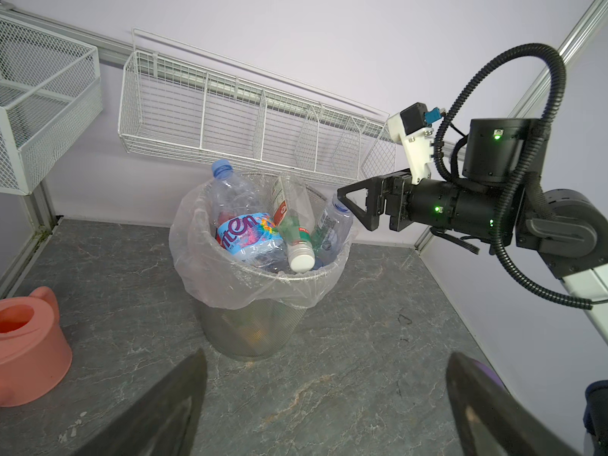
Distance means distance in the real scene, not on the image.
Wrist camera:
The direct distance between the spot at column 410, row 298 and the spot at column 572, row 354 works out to 16.0 inches.
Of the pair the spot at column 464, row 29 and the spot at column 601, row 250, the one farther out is the spot at column 464, row 29.
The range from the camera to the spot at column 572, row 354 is 24.4 inches.
